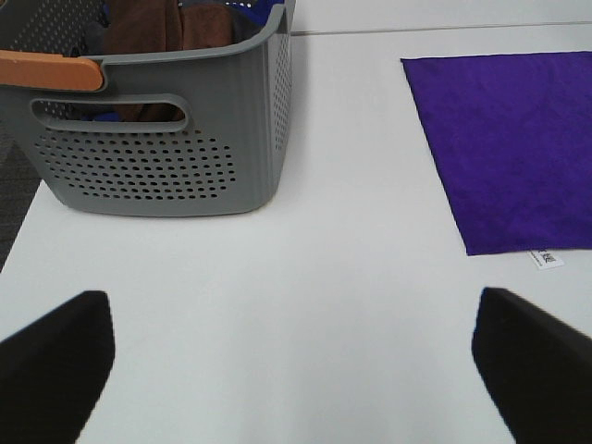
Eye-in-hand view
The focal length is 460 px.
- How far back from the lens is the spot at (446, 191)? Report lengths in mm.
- 477 millimetres
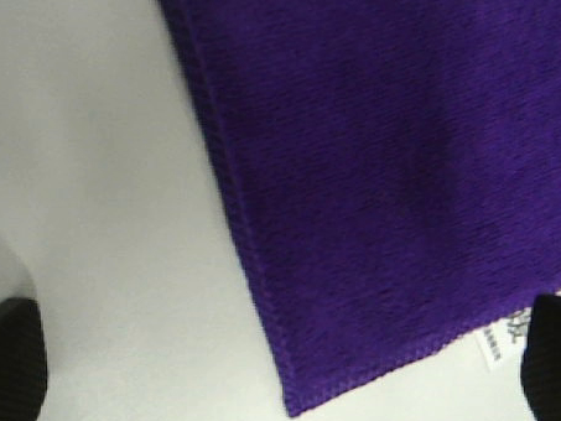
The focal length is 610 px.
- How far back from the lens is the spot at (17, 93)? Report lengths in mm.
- 101 millimetres
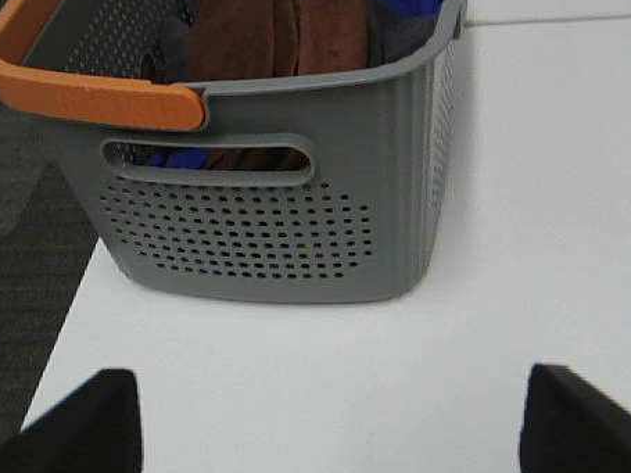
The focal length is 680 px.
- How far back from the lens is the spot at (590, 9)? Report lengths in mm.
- 689 millimetres
